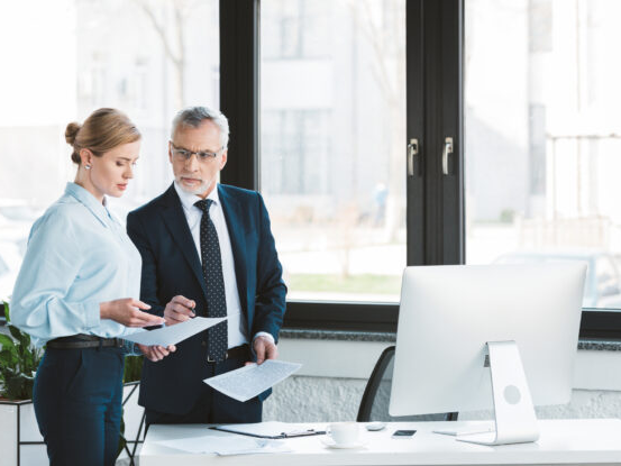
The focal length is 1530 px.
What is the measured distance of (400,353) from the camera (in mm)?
3554

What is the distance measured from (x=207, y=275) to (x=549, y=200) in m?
1.90

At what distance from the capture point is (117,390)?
4106 millimetres

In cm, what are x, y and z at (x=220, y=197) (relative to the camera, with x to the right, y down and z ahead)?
(-27, -11, 459)

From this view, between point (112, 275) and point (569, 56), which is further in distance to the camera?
point (569, 56)

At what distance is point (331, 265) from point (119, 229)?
6.97 ft

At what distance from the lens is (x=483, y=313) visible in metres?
3.59

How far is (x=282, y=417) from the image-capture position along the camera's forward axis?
6.22 m

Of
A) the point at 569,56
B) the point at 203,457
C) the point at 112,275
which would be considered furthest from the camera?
the point at 569,56

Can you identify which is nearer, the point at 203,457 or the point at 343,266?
the point at 203,457

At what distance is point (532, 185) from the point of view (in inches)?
230

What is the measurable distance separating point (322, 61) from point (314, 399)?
4.53 ft

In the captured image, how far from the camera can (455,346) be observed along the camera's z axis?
11.8 ft

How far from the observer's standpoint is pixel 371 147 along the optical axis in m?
6.18

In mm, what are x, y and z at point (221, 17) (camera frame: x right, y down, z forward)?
(-371, -901, 6383)

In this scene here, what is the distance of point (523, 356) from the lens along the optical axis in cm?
368

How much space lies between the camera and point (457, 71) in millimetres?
5938

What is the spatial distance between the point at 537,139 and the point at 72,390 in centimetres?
259

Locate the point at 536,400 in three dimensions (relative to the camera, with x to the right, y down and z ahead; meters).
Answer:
(0.56, 0.41, 3.76)

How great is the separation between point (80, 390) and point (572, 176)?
2.55 m

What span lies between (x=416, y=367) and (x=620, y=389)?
214cm

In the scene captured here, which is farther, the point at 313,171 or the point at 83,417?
the point at 313,171

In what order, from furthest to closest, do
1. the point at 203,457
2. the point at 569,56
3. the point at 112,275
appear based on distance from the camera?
the point at 569,56 → the point at 112,275 → the point at 203,457
